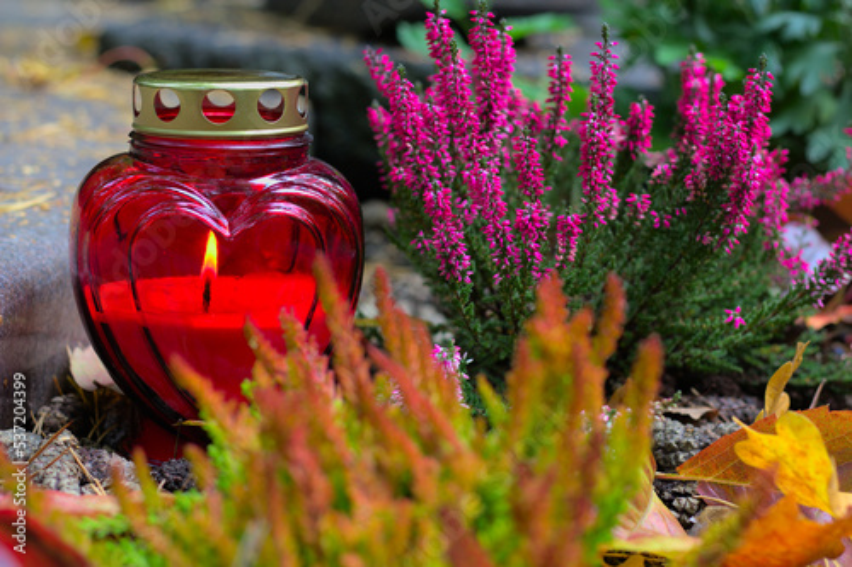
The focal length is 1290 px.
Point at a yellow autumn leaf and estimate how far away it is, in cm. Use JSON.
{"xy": [794, 460], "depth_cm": 45.0}
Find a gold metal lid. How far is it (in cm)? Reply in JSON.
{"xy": [218, 103], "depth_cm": 51.2}
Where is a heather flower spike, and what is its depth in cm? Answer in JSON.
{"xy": [600, 135], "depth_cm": 54.6}
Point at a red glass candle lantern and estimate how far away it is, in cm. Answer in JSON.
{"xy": [208, 234], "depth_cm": 52.2}
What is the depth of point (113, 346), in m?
0.54
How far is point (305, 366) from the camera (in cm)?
42.7
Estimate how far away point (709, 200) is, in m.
0.57
